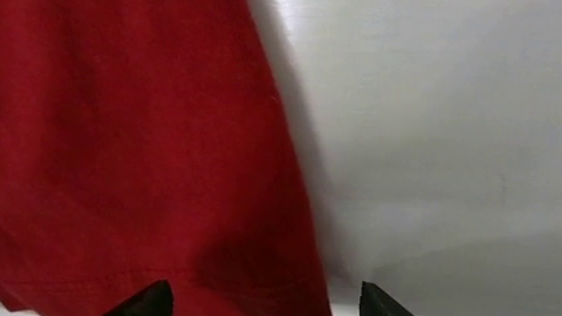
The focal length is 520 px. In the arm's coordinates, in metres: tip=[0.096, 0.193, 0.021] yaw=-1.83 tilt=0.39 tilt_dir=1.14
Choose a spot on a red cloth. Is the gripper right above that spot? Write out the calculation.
Red cloth: at (67, 119)
Going straight down, the gripper lands at: (264, 295)
Error right in the picture: about -0.050 m
Error up in the picture: about 0.048 m
Picture right, in the arm's axes = (cos(yaw), sin(yaw)) = (cos(-1.83), sin(-1.83)) = (-0.256, -0.967)
Picture up, in the arm's axes = (-sin(yaw), cos(yaw)) = (0.967, -0.256)
Move = error right * picture right + error up * picture up = -0.050 * (-0.256, -0.967) + 0.048 * (0.967, -0.256) = (0.059, 0.036) m
Goal = tip + move = (0.096, 0.193) + (0.059, 0.036) = (0.155, 0.229) m
Distance to move = sqrt(0.059^2 + 0.036^2) = 0.069 m
Lined up (within 0.02 m)? 0.069 >= 0.02, so no
